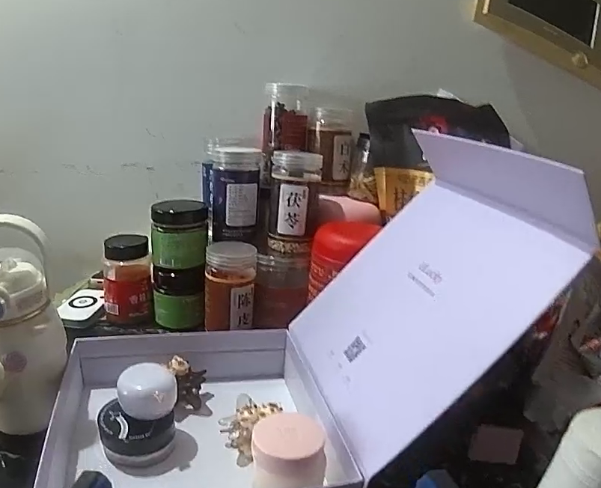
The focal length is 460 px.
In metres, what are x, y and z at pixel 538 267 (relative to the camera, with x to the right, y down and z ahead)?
(0.166, 0.008, 0.292)

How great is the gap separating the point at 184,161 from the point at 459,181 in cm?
40.6

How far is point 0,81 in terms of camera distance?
2.071 ft

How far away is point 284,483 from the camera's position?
0.277 meters

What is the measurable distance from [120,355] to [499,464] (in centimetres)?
39.5

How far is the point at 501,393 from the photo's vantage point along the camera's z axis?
0.391 meters

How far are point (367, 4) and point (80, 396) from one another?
24.54 inches

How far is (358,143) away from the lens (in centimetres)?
61.7

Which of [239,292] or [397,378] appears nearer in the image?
[397,378]

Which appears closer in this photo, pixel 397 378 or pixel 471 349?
pixel 471 349

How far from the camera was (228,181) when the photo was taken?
0.548 metres

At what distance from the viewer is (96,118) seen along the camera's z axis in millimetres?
649

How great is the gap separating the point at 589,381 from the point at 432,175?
0.259 m

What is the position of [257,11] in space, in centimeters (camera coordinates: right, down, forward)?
(-5.4, -34.3, 60.9)

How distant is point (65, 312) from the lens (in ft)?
1.829

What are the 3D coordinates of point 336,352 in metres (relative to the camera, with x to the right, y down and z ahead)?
(0.032, 0.093, 0.390)

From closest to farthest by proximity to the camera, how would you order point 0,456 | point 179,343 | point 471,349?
point 471,349
point 0,456
point 179,343

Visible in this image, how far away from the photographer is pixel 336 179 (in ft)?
2.023

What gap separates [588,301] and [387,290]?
197 millimetres

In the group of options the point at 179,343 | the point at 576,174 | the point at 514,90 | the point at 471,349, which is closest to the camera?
the point at 576,174

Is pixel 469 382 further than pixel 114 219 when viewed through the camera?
No

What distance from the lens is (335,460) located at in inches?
12.47
